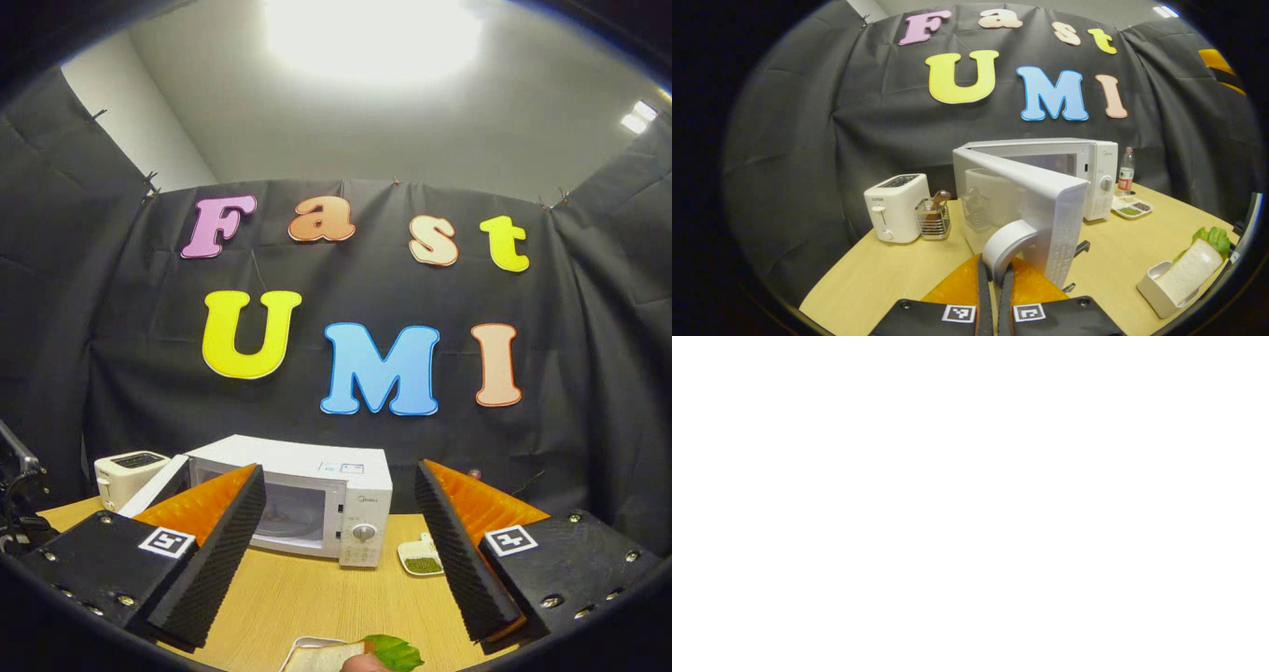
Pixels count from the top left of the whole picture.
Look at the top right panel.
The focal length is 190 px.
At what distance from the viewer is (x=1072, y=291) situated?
0.726 ft

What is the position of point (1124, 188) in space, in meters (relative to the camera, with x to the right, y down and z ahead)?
(0.657, 0.097, 0.574)

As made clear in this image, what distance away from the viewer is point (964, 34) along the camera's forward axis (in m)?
0.745

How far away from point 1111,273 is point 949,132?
0.801m

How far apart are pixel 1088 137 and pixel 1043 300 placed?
963 mm

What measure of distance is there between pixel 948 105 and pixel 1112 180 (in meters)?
0.721

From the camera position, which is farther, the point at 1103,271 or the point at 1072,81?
the point at 1072,81

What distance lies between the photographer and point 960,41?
748mm

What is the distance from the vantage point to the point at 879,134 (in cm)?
76.5

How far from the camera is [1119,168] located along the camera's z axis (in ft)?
2.526

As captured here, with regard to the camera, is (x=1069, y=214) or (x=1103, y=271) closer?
(x=1069, y=214)

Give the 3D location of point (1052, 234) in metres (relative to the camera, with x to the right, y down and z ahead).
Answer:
(0.049, 0.046, 0.096)

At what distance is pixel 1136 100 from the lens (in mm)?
744

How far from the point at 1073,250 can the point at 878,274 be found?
43.5 cm

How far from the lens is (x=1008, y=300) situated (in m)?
0.070

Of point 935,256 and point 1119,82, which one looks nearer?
point 935,256

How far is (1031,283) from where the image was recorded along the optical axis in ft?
0.281
